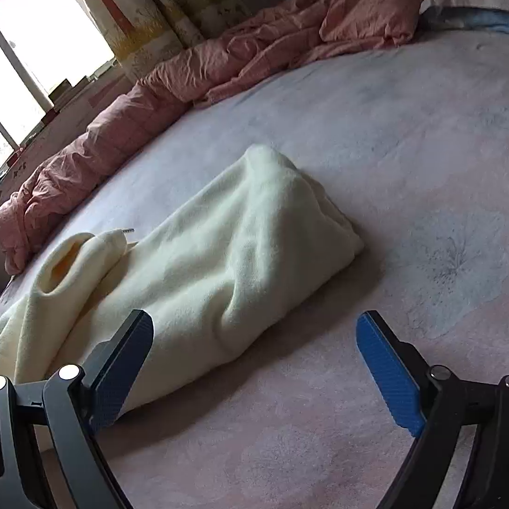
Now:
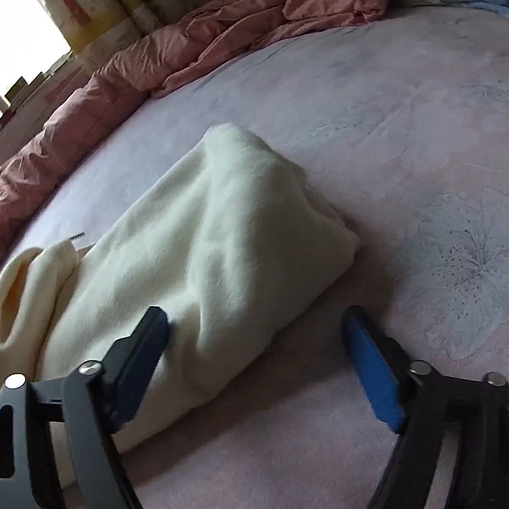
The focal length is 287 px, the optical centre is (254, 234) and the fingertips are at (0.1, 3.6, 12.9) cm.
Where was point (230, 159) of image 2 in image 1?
[265, 174]
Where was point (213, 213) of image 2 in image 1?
[250, 214]
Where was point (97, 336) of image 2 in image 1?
[146, 303]
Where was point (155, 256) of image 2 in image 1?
[202, 246]
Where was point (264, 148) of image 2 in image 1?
[289, 166]
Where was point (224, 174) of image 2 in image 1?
[260, 184]
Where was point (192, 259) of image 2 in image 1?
[232, 248]
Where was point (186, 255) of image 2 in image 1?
[227, 245]
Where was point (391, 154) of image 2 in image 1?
[399, 175]
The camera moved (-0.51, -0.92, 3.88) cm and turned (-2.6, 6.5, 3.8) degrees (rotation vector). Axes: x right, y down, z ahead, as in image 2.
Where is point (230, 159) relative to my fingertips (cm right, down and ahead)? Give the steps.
Match in image 1: (265, 174)
Lens distortion: small
With the camera's turn undone = (265, 174) rotated by (2.6, -6.5, -3.8) degrees = (228, 161)
Parallax in x = 228 − 230 = -2 px, too small to triangulate
Depth by eye ≈ 13.7 cm
Right of the camera = (x − centre x) × depth ÷ focal length = (230 − 254) × 13.7 ÷ 287 = -1.1 cm
Down from the camera = (y − centre y) × depth ÷ focal length = (159 − 234) × 13.7 ÷ 287 = -3.6 cm
From the fingertips = (right, down, depth) − fingertips = (-1.1, -3.6, 13.7) − (0.1, 3.6, 12.9) = (-1.2, -7.2, 0.8) cm
Is that point where the fingertips would close? no
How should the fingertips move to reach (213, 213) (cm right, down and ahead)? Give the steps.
Match in image 1: (250, 214)
Lens distortion: small
With the camera's turn undone = (250, 214) rotated by (2.6, -6.5, -3.8) degrees = (215, 202)
Parallax in y = 202 − 213 = -11 px
Pixels from centre = 202 − 234 = -32 px
Depth = (focal length × move down − pixels from centre × move ahead) ÷ parallax = (287 × (-0.92) − (-32) × 3.88) ÷ (-11) = (-264.04 − (-124.16)) ÷ (-11) = -139.88 ÷ (-11) = 12.7 cm
Right of the camera = (x − centre x) × depth ÷ focal length = (213 − 254) × 12.7 ÷ 287 = -1.8 cm
Down from the camera = (y − centre y) × depth ÷ focal length = (213 − 234) × 12.7 ÷ 287 = -0.9 cm
From the fingertips = (right, down, depth) − fingertips = (-1.8, -0.9, 12.7) − (0.1, 3.6, 12.9) = (-1.9, -4.5, -0.2) cm
Is that point where the fingertips would close? no
